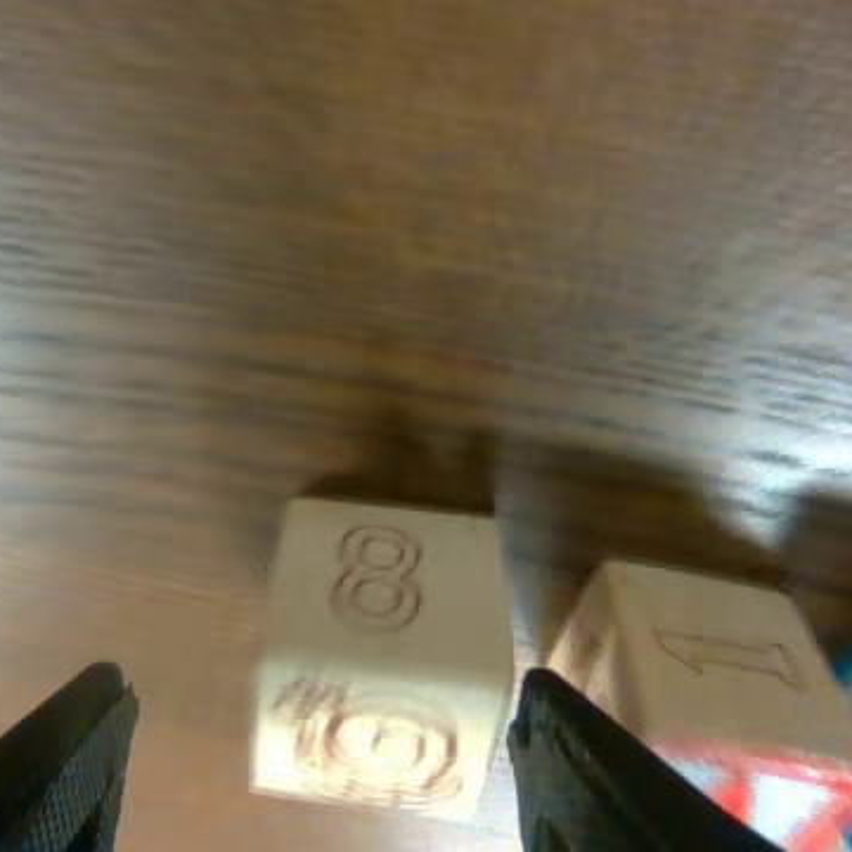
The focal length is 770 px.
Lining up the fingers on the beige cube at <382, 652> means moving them 8 millimetres to the right and 9 millimetres up.
